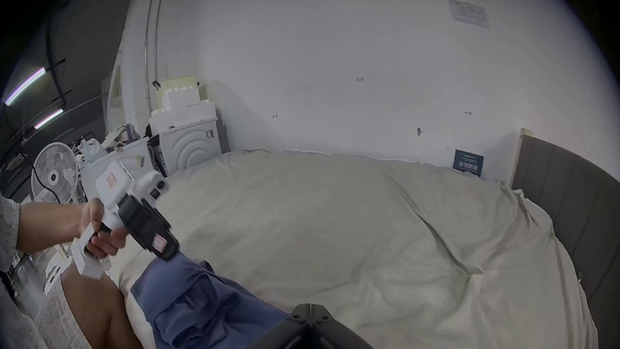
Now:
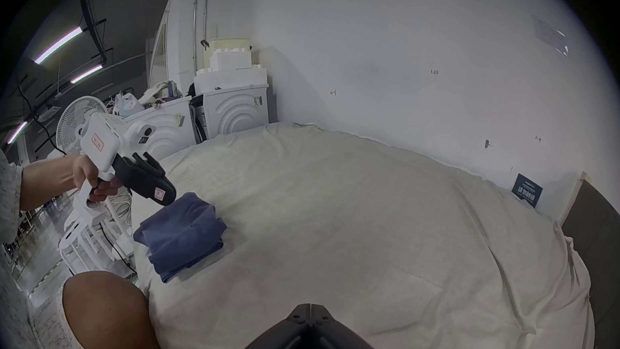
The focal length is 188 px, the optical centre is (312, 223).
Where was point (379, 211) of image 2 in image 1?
[311, 206]
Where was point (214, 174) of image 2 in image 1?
[176, 204]
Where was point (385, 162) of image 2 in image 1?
[322, 168]
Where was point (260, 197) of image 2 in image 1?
[214, 214]
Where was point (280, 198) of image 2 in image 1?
[229, 213]
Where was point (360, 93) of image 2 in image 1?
[298, 112]
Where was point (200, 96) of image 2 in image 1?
[157, 136]
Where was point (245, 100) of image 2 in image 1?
[197, 135]
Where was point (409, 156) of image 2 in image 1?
[346, 159]
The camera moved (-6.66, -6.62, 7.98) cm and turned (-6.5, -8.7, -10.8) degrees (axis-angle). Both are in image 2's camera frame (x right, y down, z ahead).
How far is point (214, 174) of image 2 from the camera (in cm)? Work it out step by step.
Same point in image 1: (176, 204)
Lens distortion: too large to triangulate
Depth ≈ 59.7 cm
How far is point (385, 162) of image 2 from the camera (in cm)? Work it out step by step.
Same point in image 1: (322, 168)
Lens distortion: too large to triangulate
Depth ≈ 66.1 cm
